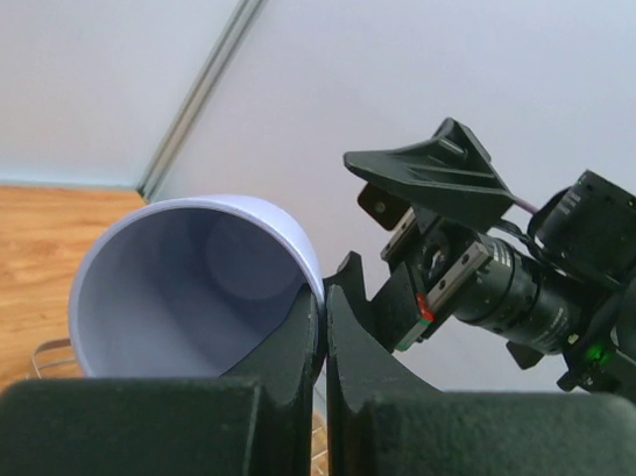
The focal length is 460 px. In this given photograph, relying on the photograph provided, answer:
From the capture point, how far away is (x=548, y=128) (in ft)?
1.95

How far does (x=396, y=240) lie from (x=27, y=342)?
1.530 ft

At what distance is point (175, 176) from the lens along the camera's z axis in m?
0.94

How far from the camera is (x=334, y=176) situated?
0.76 meters

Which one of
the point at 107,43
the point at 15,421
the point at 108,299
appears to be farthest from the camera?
the point at 107,43

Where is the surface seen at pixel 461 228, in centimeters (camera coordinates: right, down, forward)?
(8.4, -0.5, 26.4)

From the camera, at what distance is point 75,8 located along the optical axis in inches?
24.73

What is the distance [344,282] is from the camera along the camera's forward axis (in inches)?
11.77

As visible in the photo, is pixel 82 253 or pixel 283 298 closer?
pixel 283 298

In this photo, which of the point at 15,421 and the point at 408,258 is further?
the point at 408,258

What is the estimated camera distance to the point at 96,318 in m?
0.14

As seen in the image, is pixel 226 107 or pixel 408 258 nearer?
pixel 408 258

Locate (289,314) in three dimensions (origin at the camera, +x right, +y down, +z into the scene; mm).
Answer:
(-7, 20, 120)

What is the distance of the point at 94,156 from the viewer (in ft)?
2.71

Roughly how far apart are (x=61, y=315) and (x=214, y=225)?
50.1 cm

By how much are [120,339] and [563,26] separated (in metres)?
0.65

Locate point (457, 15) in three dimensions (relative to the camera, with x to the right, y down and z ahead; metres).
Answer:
(0.199, -0.319, 0.645)

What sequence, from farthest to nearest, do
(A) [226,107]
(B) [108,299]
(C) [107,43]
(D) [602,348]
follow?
(A) [226,107] > (C) [107,43] > (D) [602,348] > (B) [108,299]

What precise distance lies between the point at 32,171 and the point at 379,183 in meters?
0.75

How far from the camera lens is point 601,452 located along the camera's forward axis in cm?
3.1

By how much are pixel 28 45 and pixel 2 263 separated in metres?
0.30

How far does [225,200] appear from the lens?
0.13 meters

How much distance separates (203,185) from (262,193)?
14.5 centimetres
